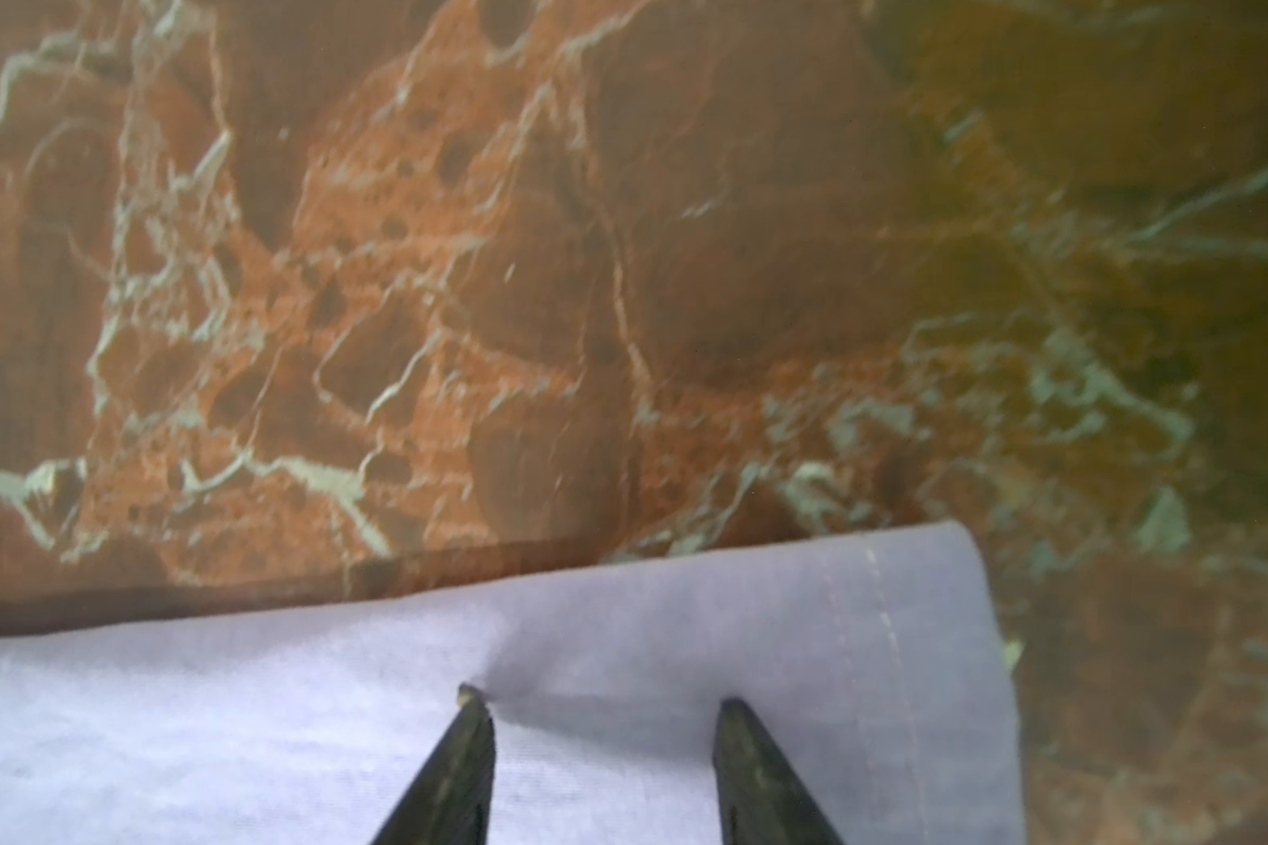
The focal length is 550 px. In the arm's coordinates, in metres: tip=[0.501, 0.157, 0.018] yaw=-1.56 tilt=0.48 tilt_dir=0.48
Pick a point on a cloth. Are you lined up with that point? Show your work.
Cloth: at (184, 757)
Where the gripper would land: (596, 717)
Offset right in the image ≈ -0.091 m
Offset up in the image ≈ -0.018 m
Image right, in the arm's axes = (cos(yaw), sin(yaw)) = (cos(-1.56), sin(-1.56)) = (0.011, -1.000)
Image up, in the arm's axes = (-sin(yaw), cos(yaw)) = (1.000, 0.011)
Move = offset right * image right + offset up * image up = -0.091 * (0.011, -1.000) + (-0.018) * (1.000, 0.011) = (-0.019, 0.091) m
Goal = tip + move = (0.501, 0.157) + (-0.019, 0.091) = (0.482, 0.248) m
Distance to move = sqrt((-0.019)^2 + 0.091^2) = 0.093 m
Lined up (within 0.02 m)? 0.093 >= 0.02, so no
